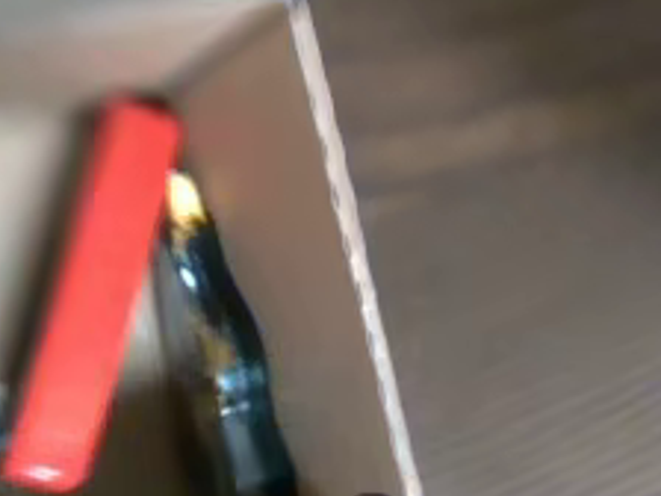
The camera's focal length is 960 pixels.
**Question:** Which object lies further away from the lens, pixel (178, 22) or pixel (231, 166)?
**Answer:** Pixel (231, 166)

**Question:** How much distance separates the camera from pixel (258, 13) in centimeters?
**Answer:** 20.0 cm

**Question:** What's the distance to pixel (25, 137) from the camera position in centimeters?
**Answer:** 26.4 cm

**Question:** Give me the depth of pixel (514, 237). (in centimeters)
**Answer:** 33.8 cm

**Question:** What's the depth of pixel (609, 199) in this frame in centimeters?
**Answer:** 35.6 cm

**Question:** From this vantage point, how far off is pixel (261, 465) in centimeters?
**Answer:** 24.5 cm

